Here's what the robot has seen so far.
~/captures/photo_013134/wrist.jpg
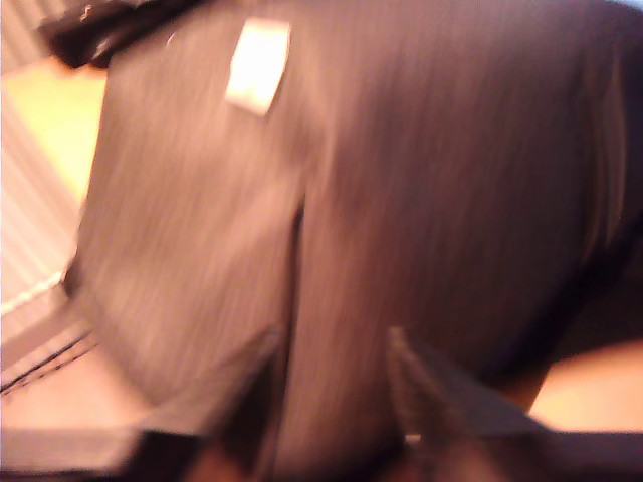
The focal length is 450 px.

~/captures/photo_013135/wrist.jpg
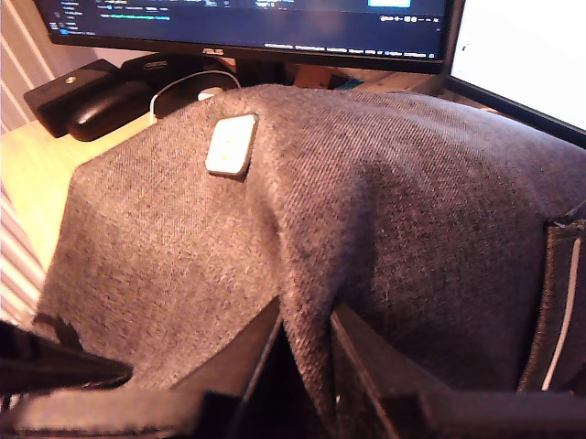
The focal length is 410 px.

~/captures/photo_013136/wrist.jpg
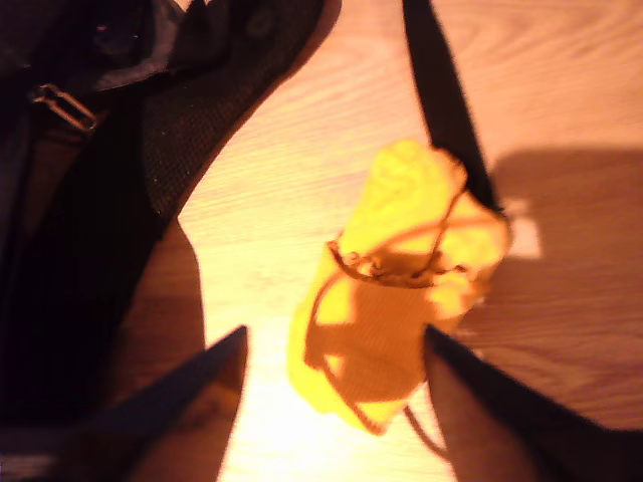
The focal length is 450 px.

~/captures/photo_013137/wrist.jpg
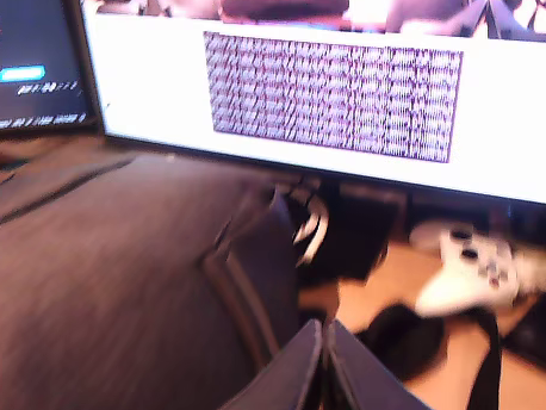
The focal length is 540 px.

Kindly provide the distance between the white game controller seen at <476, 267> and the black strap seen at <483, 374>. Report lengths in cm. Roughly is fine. Approximately 12 cm.
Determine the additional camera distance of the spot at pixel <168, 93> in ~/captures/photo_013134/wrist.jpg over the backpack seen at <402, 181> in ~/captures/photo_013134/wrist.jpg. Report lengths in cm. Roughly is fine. Approximately 4 cm.
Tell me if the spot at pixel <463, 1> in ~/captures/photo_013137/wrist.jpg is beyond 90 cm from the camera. Nope.
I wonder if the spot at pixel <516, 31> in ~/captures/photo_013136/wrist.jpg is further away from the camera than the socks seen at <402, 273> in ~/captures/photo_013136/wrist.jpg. Yep.
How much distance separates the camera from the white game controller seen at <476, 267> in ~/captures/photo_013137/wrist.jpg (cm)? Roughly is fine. Approximately 55 cm.
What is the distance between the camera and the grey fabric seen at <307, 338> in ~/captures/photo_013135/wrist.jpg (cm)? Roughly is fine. Approximately 12 cm.
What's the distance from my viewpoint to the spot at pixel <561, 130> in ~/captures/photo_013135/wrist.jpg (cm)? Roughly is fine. Approximately 43 cm.
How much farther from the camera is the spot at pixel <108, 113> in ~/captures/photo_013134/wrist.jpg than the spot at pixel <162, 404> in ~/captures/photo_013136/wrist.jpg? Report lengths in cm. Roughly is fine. 19 cm.
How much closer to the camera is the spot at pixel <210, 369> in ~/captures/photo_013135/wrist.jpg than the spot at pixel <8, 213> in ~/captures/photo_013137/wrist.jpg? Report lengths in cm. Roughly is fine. 32 cm.
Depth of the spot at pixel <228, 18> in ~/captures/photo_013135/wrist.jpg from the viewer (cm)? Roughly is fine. Approximately 57 cm.
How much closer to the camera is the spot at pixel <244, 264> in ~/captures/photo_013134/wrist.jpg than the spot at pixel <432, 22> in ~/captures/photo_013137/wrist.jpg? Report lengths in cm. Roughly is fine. 26 cm.
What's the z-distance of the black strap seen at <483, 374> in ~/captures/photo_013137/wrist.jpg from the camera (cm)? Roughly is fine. Approximately 48 cm.
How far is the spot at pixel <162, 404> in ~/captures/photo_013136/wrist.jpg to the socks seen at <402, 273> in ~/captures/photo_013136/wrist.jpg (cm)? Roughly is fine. Approximately 16 cm.
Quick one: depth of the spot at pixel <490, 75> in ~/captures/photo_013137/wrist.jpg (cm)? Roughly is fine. Approximately 48 cm.
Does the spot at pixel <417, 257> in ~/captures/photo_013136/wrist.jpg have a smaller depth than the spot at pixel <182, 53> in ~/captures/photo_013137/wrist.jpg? Yep.
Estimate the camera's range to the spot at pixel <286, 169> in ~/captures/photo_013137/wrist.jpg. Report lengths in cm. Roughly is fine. Approximately 63 cm.
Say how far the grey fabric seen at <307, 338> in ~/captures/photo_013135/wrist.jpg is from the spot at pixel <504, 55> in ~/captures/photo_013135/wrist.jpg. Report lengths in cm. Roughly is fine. Approximately 45 cm.
